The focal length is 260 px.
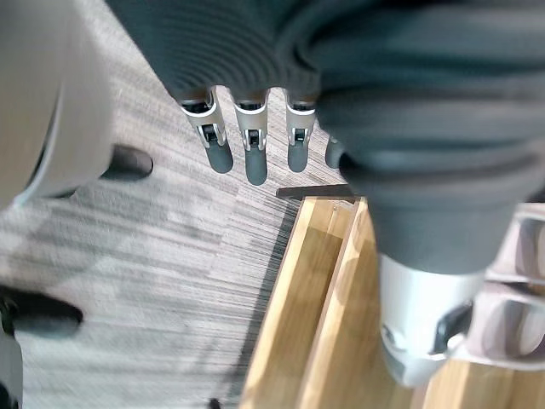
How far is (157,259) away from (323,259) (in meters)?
0.366

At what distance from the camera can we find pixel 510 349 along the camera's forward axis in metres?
0.279

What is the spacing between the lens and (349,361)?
417 mm

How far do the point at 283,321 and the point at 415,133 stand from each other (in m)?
0.585

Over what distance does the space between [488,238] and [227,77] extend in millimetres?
76

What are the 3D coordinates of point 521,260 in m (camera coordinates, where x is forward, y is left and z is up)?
(0.278, -0.260, -0.052)

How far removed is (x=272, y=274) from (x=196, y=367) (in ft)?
0.903

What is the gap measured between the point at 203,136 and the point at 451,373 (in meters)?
0.333

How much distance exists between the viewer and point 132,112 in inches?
19.84

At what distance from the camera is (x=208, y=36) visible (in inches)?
2.26

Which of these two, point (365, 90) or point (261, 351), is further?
point (261, 351)

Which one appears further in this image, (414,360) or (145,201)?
(145,201)

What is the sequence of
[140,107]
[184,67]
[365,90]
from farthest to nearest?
1. [140,107]
2. [184,67]
3. [365,90]

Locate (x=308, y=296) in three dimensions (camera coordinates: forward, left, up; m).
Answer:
(0.592, -0.065, -0.194)

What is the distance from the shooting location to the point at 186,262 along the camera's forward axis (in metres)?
0.573

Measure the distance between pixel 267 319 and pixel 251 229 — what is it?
0.210 metres

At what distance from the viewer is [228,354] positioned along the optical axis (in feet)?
2.085

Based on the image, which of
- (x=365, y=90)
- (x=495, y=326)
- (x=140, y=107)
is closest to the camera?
(x=365, y=90)

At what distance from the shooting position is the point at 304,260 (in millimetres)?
584

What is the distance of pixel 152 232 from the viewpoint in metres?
0.538

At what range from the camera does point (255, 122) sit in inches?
5.31

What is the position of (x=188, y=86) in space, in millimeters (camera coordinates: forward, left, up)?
(82, 29, 40)

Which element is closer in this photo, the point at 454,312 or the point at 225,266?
the point at 454,312
